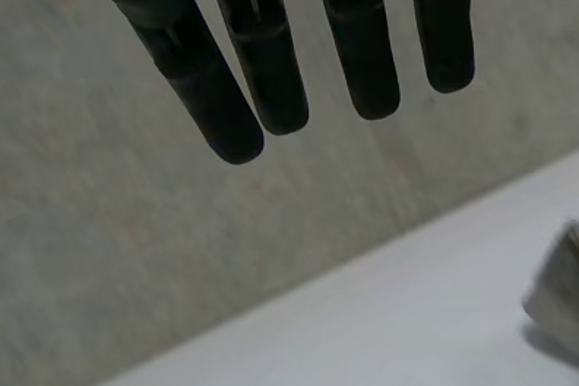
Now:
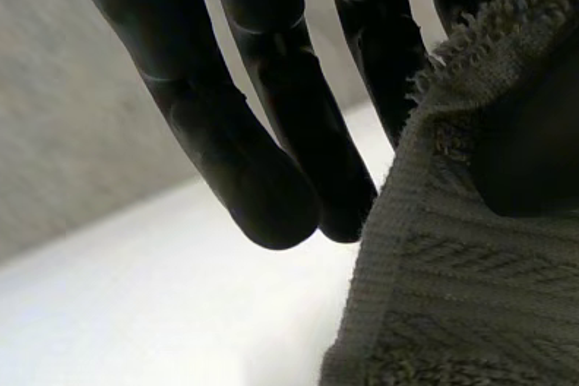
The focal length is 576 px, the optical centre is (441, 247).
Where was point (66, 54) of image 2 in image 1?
[180, 193]
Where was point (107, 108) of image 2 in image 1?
[211, 236]
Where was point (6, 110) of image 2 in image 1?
[130, 242]
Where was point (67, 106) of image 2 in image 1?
[179, 236]
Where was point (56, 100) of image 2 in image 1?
[170, 232]
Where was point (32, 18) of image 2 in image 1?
[156, 166]
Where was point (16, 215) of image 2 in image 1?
[131, 331]
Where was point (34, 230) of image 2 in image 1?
[145, 343]
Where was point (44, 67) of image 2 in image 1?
[162, 205]
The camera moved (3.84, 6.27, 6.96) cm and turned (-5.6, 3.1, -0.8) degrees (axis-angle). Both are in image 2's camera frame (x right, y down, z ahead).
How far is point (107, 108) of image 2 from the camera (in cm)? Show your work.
Match in image 1: (211, 236)
Lens distortion: small
Without the rotation = (211, 236) rotated by (5.6, -3.1, 0.8) degrees = (173, 175)
Shift in y = 175 - 108 = 67 px
Pixels from centre = 175 - 247 = -72 px
Depth = (focal length * move down - pixels from centre * move ahead) / shift = (576 * 6.27 - (-72) * 6.96) / 67 = (3611.52 - (-501.12)) / 67 = 4112.64 / 67 = 61.4 cm
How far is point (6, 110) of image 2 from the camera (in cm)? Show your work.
Match in image 1: (130, 242)
Lens distortion: small
Without the rotation = (130, 242) rotated by (5.6, -3.1, 0.8) degrees = (87, 180)
Shift in x = 87 - 6 = 81 px
Pixels from centre = 87 - 441 = -354 px
Depth = (focal length * move right - pixels from centre * move ahead) / shift = (576 * 3.84 - (-354) * 6.96) / 81 = (2211.84 - (-2463.84)) / 81 = 4675.68 / 81 = 57.7 cm
